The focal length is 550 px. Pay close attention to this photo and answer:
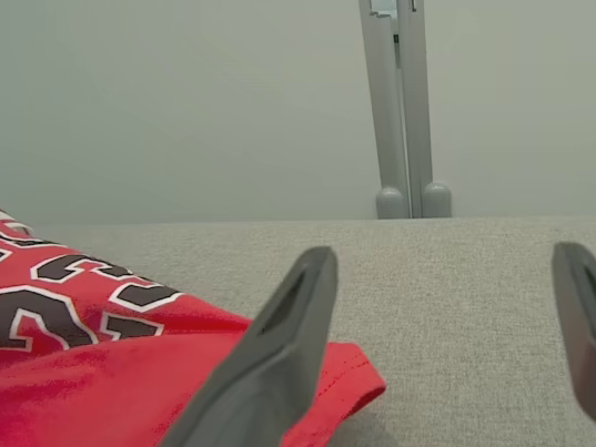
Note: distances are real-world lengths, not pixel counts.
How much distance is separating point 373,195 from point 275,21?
241 mm

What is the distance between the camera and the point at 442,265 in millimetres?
338

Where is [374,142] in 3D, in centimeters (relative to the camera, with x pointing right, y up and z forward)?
(9.4, 10.0, 67.2)

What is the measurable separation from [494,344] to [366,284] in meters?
0.09

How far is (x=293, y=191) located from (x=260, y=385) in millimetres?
649

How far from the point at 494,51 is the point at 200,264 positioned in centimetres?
40.4

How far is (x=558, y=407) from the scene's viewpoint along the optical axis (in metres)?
0.22

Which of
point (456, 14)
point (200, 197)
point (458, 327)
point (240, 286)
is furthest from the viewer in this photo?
point (200, 197)

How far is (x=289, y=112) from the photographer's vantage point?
2.213 ft

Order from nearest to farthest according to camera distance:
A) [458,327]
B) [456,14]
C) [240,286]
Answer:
[458,327]
[240,286]
[456,14]

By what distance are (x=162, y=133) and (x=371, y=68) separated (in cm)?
27.3

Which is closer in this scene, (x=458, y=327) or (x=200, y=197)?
(x=458, y=327)

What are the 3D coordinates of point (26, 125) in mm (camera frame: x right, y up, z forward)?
(-328, 121, 754)

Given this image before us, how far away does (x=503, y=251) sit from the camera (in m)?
0.34

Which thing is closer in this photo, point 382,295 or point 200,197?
point 382,295

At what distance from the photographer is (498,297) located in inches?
11.67

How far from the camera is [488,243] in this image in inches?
13.91

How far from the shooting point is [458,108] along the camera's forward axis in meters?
0.62

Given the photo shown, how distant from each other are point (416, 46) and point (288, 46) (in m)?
0.15

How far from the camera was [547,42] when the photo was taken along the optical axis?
55.0cm

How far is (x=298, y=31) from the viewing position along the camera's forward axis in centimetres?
62.3

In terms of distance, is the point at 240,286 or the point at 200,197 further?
the point at 200,197

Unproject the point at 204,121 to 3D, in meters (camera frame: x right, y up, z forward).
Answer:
(-0.109, 0.124, 0.702)
